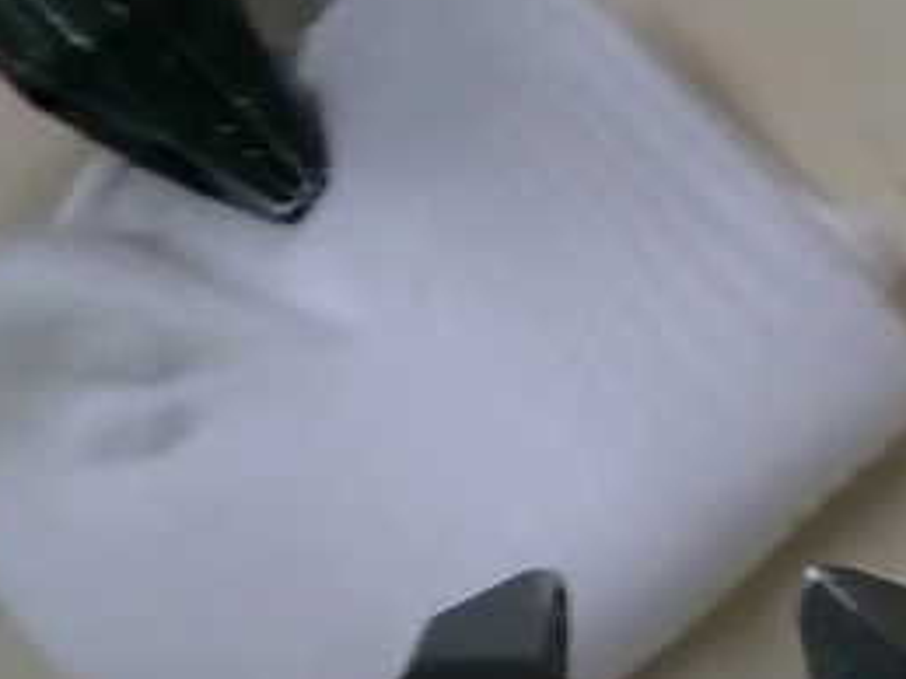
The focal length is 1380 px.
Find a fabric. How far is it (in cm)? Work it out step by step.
Location: (564, 337)
Edge pixels: (46, 657), (679, 89)
Size in the image = √((679 - 46)² + (657 - 89)²) = 850 px
Physical size ≈ 9.4 cm
Depth = focal length · physical size / size in the image = 1380 · 9.4 / 850 = 15.3 cm
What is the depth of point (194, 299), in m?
0.166
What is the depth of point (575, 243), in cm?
14.7
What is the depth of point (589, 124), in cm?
15.1
